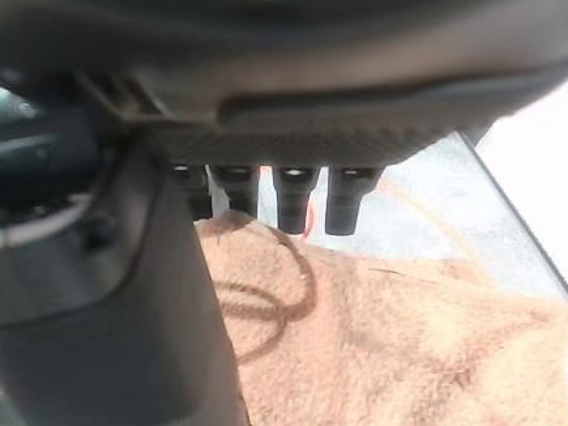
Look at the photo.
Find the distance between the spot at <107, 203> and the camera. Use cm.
The spot at <107, 203> lies at roughly 4.7 cm from the camera.
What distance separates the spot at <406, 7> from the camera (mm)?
Looking through the camera, the spot at <406, 7> is about 51 mm away.
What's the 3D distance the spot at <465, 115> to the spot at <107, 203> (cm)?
Measured point to point, the spot at <465, 115> and the spot at <107, 203> are 5.2 cm apart.
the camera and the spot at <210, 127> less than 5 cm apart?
no
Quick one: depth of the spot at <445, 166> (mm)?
The distance between the lens and the spot at <445, 166> is 319 mm.
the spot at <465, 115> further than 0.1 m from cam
no
